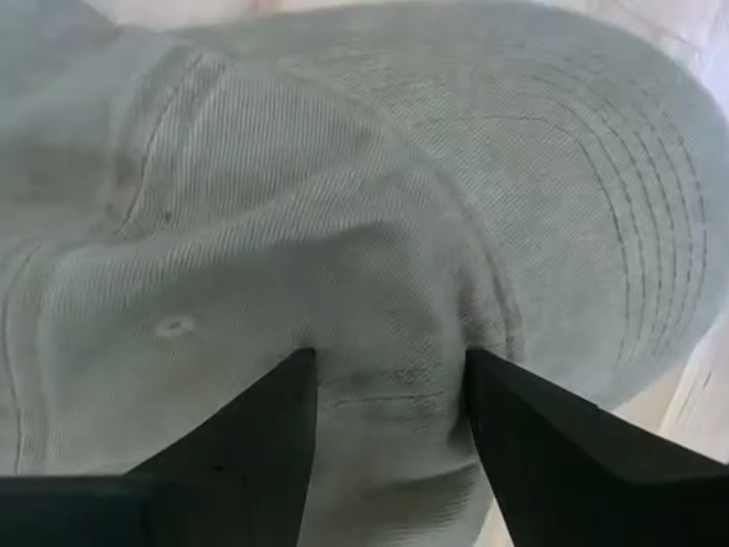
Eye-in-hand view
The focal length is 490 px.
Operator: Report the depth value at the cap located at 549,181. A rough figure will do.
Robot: Approximately 119mm
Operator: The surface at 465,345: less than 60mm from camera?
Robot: No
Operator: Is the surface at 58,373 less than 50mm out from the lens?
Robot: No
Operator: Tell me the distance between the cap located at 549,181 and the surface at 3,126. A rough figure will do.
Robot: Approximately 122mm
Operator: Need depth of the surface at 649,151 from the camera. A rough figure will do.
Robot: Approximately 130mm
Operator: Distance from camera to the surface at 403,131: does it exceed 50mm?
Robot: Yes
